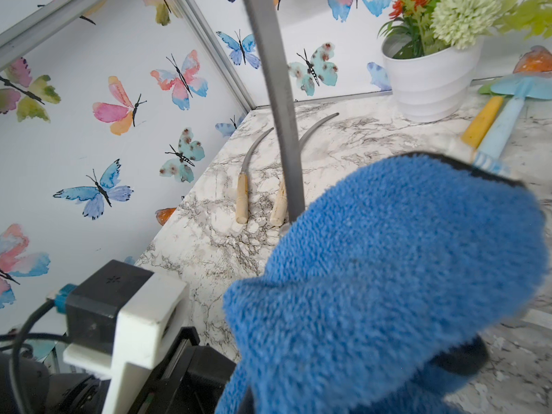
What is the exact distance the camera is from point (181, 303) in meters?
0.111

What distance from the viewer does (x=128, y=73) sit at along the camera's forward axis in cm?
54.5

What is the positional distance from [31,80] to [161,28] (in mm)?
287

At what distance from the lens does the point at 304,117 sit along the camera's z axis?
22.17 inches

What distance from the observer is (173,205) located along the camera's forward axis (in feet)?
2.211

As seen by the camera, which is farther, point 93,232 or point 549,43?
point 93,232

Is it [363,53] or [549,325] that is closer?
[549,325]

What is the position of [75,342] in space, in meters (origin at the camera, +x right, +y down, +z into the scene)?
(-0.091, 0.057, 0.108)

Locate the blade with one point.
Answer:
[277,107]

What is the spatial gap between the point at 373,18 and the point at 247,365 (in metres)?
0.536

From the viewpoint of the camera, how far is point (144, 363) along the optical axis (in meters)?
0.099

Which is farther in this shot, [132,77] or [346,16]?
[132,77]

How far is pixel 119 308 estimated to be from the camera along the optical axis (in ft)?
0.317

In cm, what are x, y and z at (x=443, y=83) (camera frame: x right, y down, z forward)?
(22.8, -15.7, 30.7)

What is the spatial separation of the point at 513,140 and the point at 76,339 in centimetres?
46.0

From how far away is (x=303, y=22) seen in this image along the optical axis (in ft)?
1.595

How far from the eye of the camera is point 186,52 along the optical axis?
2.033 ft

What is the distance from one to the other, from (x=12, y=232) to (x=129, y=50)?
1.392 feet
